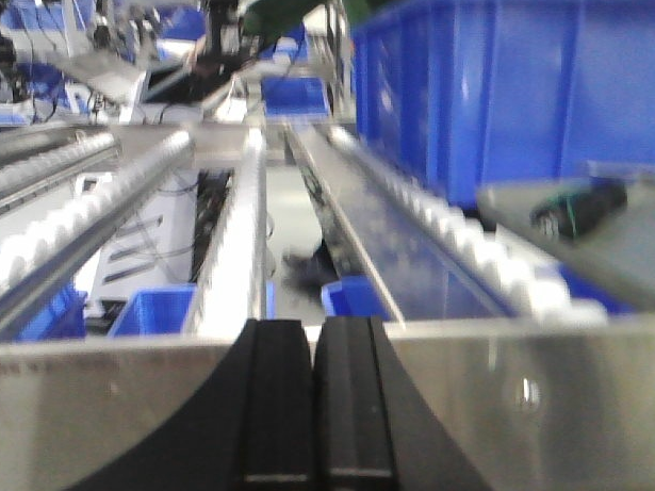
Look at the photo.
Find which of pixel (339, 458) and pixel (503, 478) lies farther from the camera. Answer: pixel (503, 478)
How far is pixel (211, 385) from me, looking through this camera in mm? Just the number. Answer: 89
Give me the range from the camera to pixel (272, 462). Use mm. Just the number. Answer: 73
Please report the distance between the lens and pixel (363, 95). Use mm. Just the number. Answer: 792
